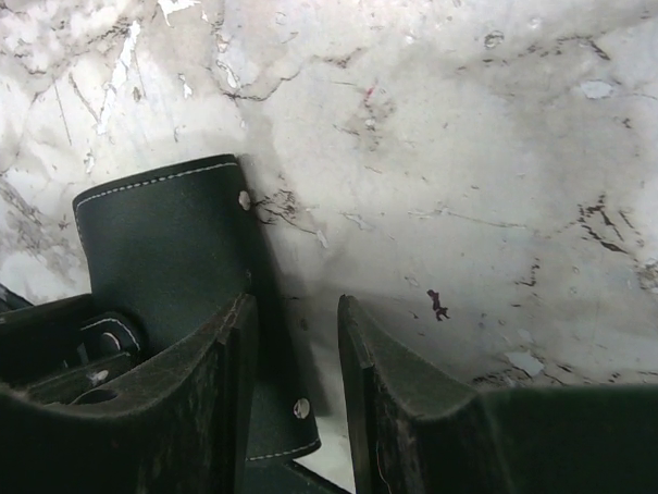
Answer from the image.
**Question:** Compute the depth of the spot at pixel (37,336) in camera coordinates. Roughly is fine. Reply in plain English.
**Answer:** Roughly 16 cm.

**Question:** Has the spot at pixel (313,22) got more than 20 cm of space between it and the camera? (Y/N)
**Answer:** N

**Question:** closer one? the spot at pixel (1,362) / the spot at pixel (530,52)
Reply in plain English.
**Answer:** The spot at pixel (530,52) is the nearer one.

